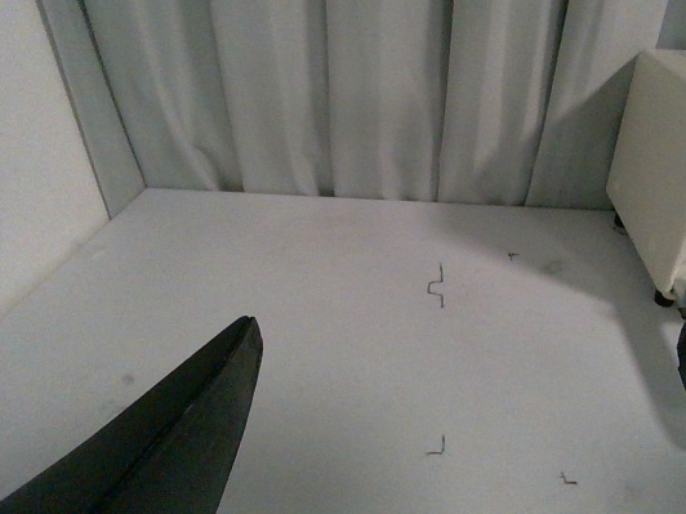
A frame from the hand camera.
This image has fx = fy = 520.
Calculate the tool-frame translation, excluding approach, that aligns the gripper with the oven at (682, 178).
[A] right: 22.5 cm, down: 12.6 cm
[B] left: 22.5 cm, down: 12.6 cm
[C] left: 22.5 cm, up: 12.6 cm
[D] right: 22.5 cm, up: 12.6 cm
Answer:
[A]
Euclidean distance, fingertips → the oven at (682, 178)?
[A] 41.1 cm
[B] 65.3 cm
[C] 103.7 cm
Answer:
[A]
